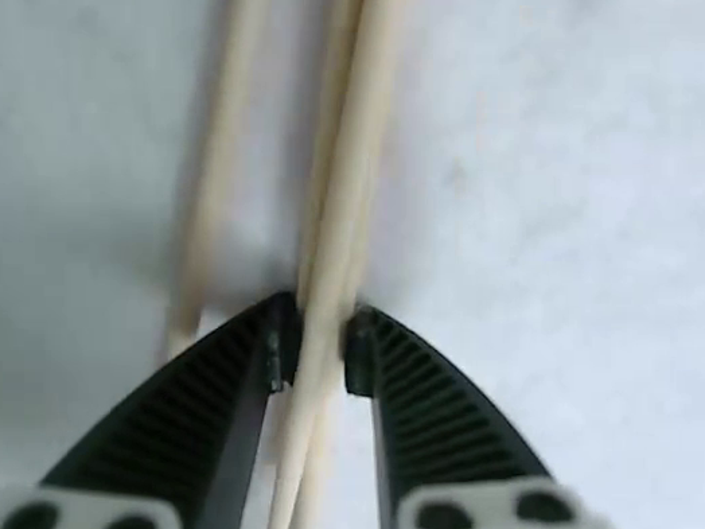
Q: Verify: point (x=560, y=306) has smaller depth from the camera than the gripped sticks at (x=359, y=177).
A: no
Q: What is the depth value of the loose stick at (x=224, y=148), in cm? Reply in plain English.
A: From the viewpoint of this photo, the loose stick at (x=224, y=148) is 13.0 cm away.
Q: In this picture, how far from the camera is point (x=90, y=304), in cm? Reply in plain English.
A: The distance between the lens and point (x=90, y=304) is 15.1 cm.
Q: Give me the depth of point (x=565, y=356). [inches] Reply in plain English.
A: The distance from the camera to point (x=565, y=356) is 6.1 in.
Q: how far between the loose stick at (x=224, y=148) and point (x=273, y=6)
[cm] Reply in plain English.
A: The distance of the loose stick at (x=224, y=148) from point (x=273, y=6) is about 3.1 cm.
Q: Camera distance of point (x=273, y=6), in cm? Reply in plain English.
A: Point (x=273, y=6) sits 11.8 cm from the camera.
